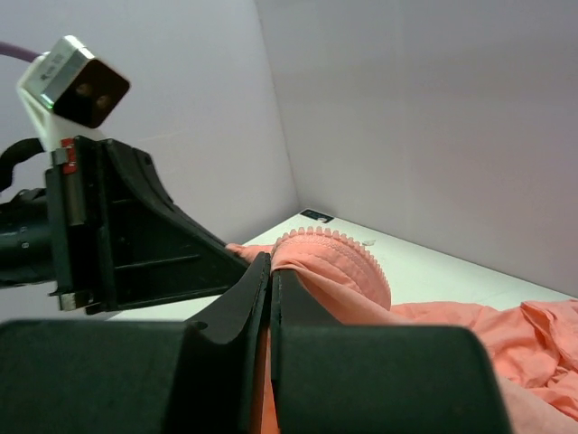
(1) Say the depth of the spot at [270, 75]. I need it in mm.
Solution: around 897 mm
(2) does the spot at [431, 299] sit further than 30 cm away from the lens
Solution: yes
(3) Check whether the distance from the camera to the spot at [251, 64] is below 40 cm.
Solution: no
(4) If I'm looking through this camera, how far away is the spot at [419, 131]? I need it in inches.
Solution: around 25.3 in
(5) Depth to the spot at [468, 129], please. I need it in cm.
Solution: around 57.2 cm
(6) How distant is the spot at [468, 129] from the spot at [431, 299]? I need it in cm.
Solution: around 28.9 cm
